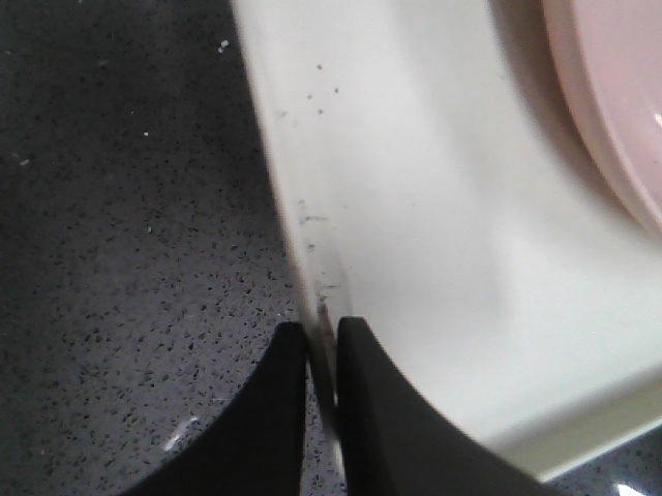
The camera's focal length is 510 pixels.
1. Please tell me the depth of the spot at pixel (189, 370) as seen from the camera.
22 cm.
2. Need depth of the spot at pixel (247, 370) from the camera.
22 cm.
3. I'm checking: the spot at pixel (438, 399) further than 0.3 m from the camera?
No.
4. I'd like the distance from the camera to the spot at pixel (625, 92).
15 cm.
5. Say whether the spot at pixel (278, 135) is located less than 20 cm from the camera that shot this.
Yes.
